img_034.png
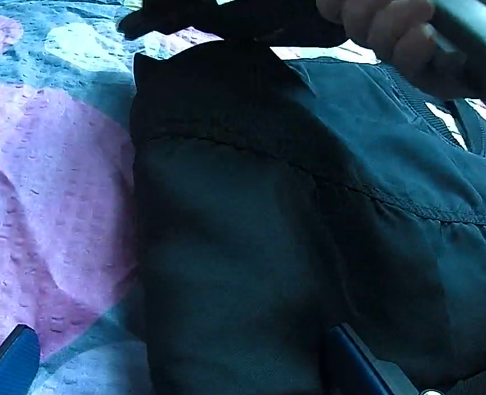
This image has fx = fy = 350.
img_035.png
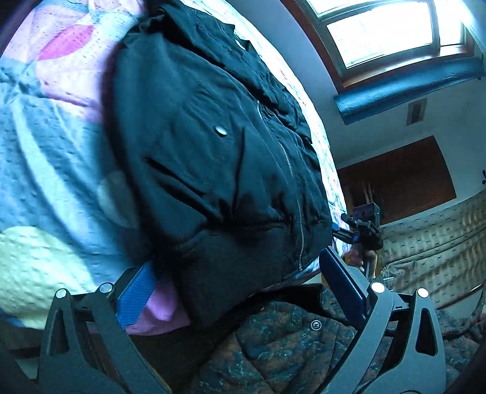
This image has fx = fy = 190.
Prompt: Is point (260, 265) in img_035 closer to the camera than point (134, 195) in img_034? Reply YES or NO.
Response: NO

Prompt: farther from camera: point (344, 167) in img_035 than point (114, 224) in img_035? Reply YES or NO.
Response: YES

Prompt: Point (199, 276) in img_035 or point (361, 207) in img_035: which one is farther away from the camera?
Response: point (361, 207) in img_035

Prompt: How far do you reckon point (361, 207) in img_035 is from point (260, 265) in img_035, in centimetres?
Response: 40.7

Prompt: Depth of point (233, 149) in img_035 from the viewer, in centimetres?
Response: 17.0

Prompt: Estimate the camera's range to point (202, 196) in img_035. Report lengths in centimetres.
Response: 13.1

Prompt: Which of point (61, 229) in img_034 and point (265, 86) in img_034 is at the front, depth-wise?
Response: point (61, 229) in img_034

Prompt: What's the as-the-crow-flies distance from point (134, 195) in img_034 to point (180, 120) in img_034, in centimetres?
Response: 3.7

